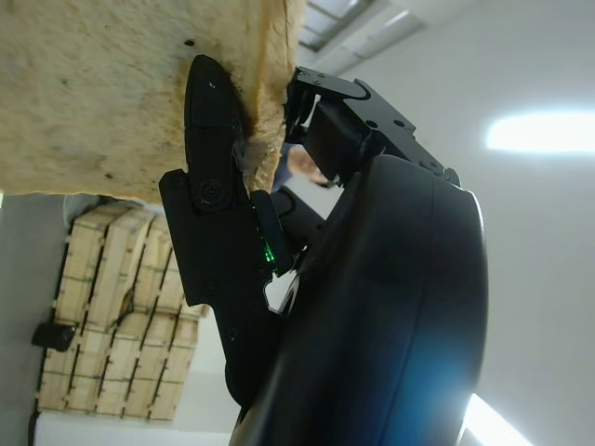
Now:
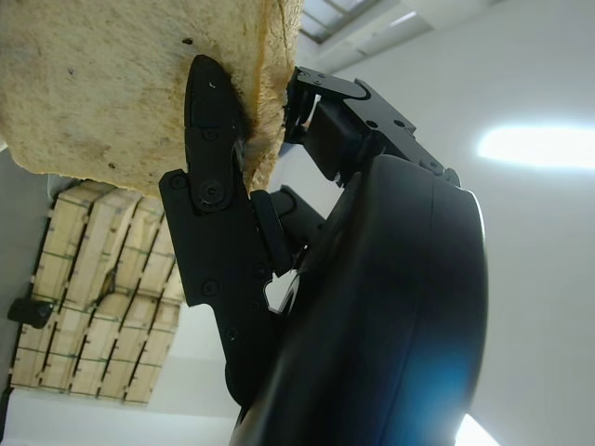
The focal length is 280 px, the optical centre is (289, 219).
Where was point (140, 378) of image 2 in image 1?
[163, 396]
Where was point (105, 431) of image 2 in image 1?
out of view
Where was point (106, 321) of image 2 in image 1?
[127, 340]
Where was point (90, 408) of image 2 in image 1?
[116, 428]
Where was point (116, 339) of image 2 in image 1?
[138, 358]
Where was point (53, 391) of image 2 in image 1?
[79, 413]
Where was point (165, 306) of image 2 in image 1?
[184, 322]
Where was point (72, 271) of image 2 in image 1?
[91, 294]
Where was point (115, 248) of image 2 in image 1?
[132, 268]
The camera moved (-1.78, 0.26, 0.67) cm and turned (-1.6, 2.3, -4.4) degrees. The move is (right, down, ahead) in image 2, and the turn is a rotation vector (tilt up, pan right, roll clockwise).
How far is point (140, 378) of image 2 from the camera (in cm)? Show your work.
Same point in image 1: (163, 396)
Lens distortion: small
Without the rotation = (163, 396) rotated by (1.6, -2.3, 4.4) degrees = (138, 378)
Parallax in x = 138 - 140 = -2 px, too small to triangulate
Depth by eye ≈ 314.0 cm
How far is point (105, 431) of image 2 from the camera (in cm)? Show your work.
Same point in image 1: out of view, so can't triangulate
Depth by eye ≈ 301.8 cm
